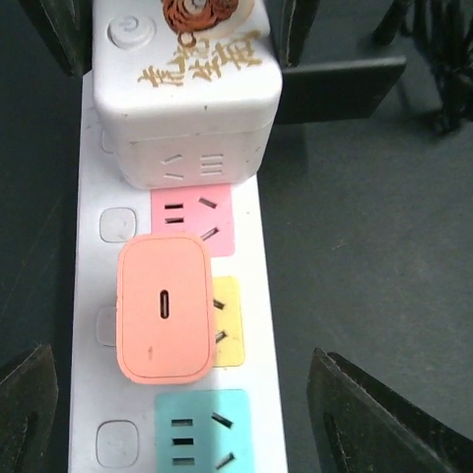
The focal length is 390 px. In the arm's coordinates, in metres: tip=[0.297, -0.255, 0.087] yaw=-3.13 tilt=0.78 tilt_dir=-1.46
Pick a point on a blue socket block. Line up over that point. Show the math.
Blue socket block: at (202, 426)
Going straight down, the gripper lands at: (184, 372)
Error right in the image: about 0.002 m
Error up in the image: about -0.018 m
Image right, in the arm's axes = (cos(yaw), sin(yaw)) = (cos(-3.13), sin(-3.13)) = (-1.000, -0.012)
Image up, in the arm's axes = (-sin(yaw), cos(yaw)) = (0.012, -1.000)
Move = error right * image right + error up * image up = 0.002 * (-1.000, -0.012) + (-0.018) * (0.012, -1.000) = (-0.002, 0.018) m
New position = tip + move = (0.297, -0.255) + (-0.002, 0.018) = (0.295, -0.237) m
Length of the move = sqrt((-0.002)^2 + 0.018^2) = 0.018 m
Lined up before moving (within 0.02 m)? 0.018 < 0.02, so yes
